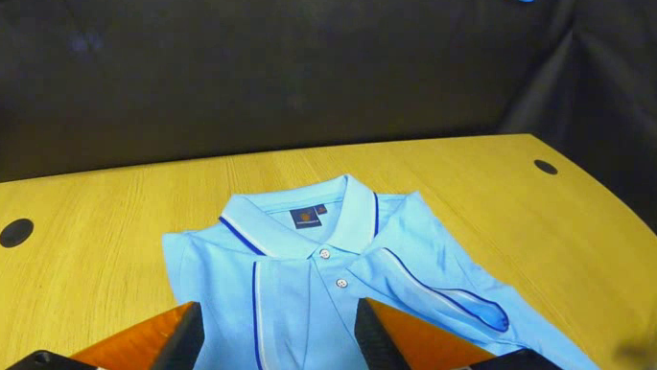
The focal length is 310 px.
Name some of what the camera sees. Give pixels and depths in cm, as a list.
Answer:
- light blue polo shirt (330,331): 20.3 cm
- wooden table (80,265): 21.3 cm

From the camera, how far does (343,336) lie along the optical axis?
0.654 feet

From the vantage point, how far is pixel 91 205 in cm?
29.0

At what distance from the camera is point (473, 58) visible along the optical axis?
449 millimetres

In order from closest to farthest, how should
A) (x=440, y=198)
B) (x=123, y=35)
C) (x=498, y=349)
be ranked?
(x=498, y=349) < (x=123, y=35) < (x=440, y=198)

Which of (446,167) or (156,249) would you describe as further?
(446,167)

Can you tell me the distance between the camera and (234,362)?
0.546ft

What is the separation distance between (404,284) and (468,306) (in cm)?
5.9

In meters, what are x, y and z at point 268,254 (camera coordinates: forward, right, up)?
(0.262, -0.052, -0.070)

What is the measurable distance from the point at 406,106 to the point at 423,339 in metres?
0.425

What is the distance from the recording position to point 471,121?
0.535 metres

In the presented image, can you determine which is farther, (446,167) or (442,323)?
(446,167)

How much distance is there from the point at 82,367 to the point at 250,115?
371 mm

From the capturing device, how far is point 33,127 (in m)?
0.253

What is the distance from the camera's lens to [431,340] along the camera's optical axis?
10.6cm

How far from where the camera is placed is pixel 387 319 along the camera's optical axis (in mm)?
128

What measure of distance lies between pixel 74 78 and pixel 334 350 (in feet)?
1.368

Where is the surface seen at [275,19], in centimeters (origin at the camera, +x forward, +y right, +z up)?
(31.2, -5.5, 22.3)
